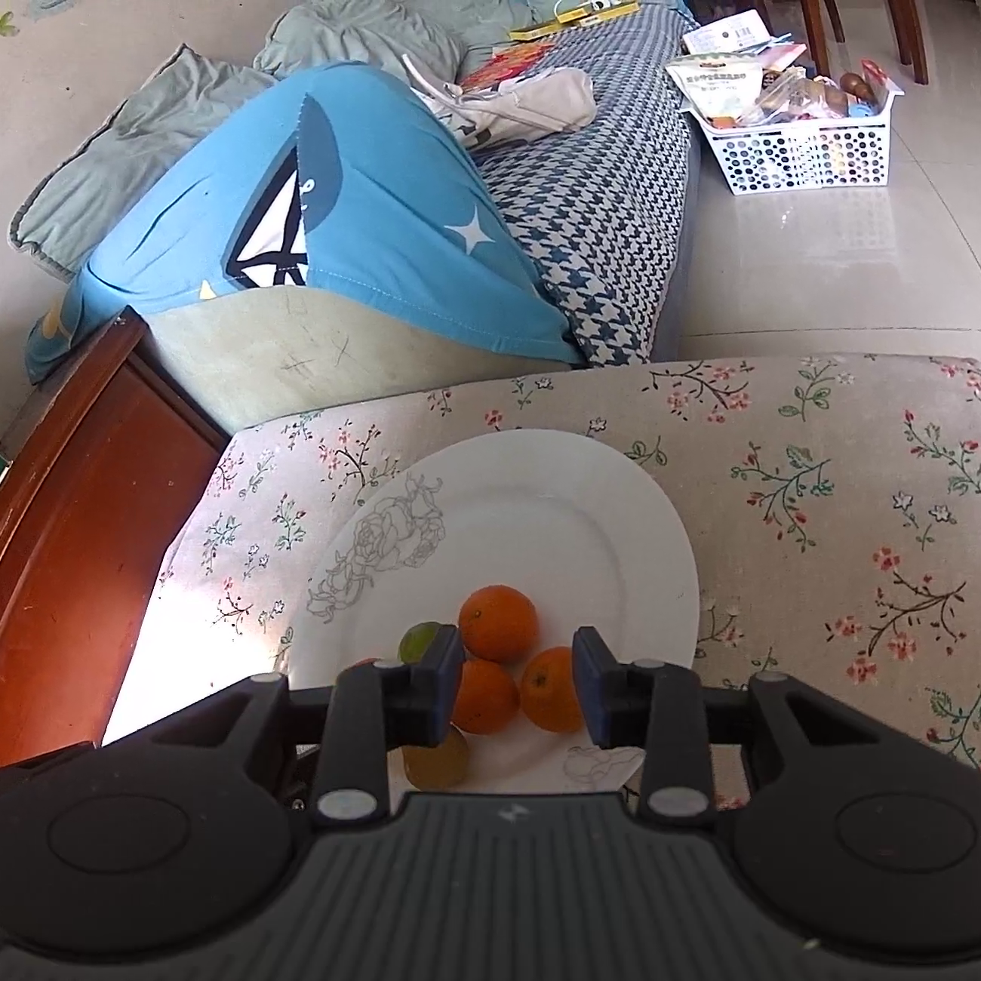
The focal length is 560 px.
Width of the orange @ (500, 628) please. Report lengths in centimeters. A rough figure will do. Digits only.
3

